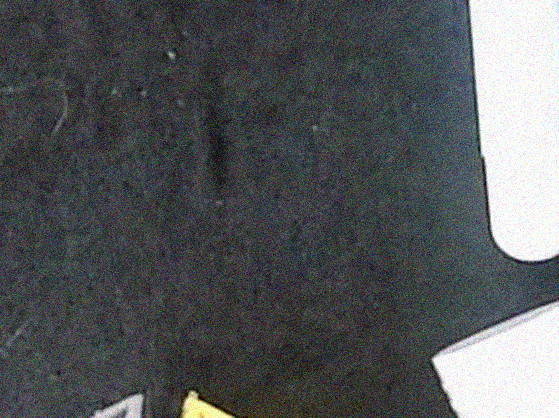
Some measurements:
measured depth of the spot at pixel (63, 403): 14.2 cm
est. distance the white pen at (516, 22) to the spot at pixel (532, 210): 2.9 cm
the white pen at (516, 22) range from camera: 13.9 cm
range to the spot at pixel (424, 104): 14.5 cm
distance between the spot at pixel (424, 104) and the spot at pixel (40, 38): 6.7 cm
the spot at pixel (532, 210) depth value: 13.5 cm
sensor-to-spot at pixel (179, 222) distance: 14.6 cm
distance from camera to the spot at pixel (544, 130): 13.6 cm
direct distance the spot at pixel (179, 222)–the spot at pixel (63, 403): 3.5 cm
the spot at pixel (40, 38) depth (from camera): 15.5 cm
